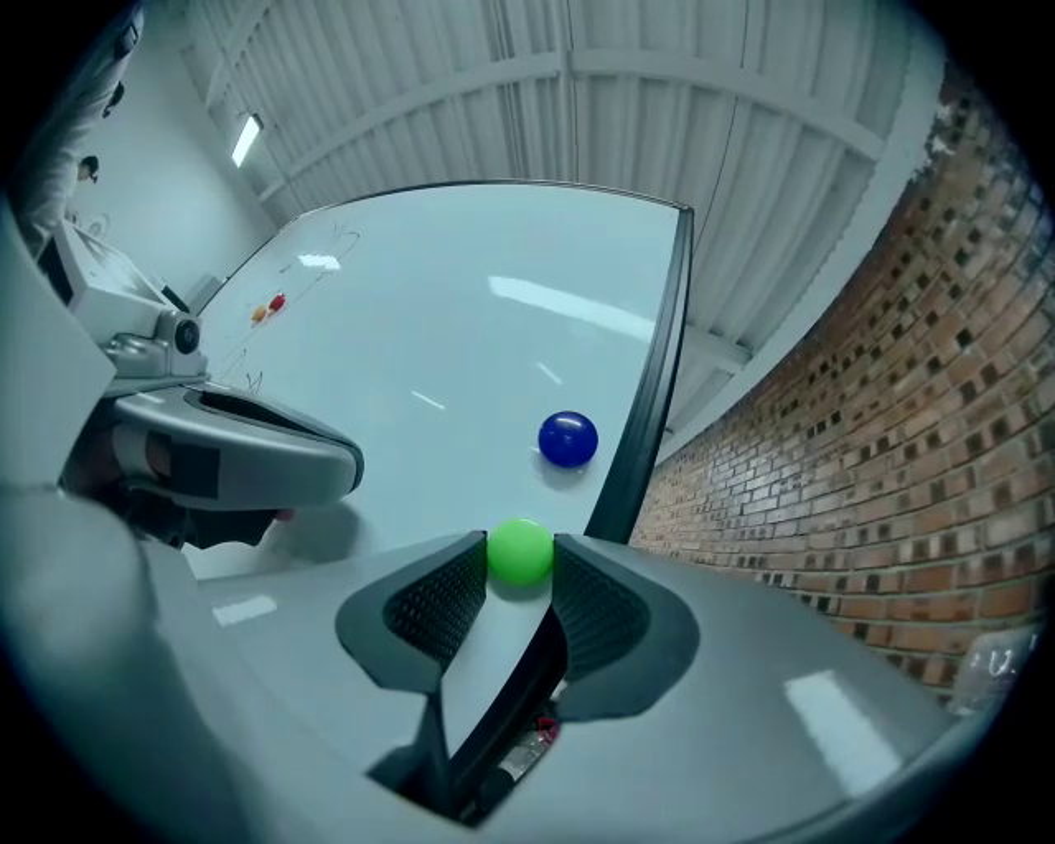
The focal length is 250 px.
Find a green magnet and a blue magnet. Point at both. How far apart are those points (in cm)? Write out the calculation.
Green magnet: pixel (523, 551), depth ≈ 11.0 cm
Blue magnet: pixel (569, 439), depth ≈ 11.7 cm
Difference across the image ≈ 5.8 cm
Depth difference = 11.7 - 11.0 = 0.7 cm
Distance = sqrt(difference across the image^2 + depth difference^2) = sqrt(5.8^2 + 0.7^2) = 5.8 cm
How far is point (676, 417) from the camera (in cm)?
221.0
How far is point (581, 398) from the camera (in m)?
0.137
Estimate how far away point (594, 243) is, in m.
0.208
